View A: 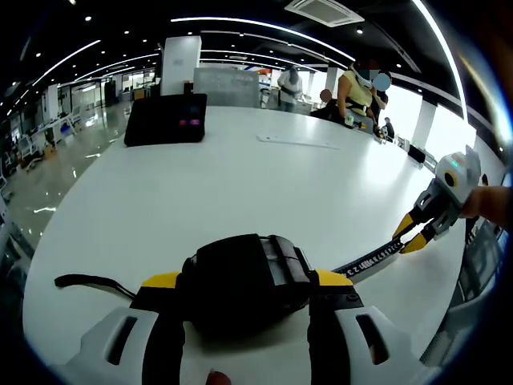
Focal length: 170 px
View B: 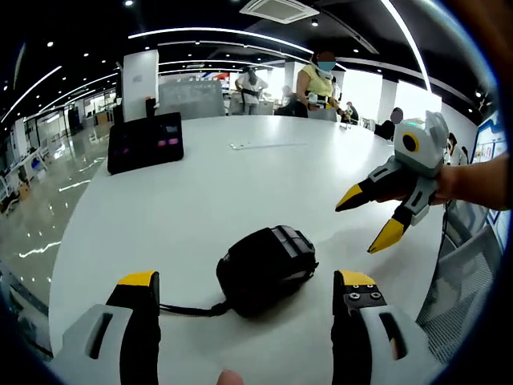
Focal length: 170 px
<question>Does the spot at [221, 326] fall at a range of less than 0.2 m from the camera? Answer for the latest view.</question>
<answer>Yes</answer>
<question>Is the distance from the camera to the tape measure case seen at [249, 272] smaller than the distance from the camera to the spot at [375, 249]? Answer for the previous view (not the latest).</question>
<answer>Yes</answer>
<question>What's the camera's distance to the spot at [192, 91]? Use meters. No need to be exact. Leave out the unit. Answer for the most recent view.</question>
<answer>0.95</answer>
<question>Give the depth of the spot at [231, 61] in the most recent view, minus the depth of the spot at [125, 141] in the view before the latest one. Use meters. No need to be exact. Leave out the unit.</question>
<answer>4.59</answer>
